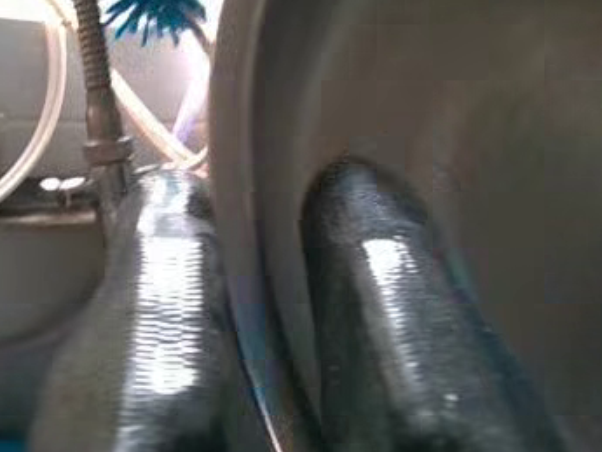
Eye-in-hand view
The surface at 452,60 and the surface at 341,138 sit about 4.0cm from each other.
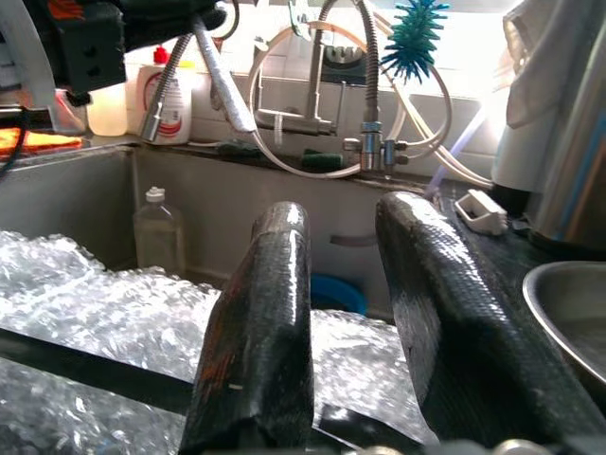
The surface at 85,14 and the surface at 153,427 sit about 16.4cm from each other.
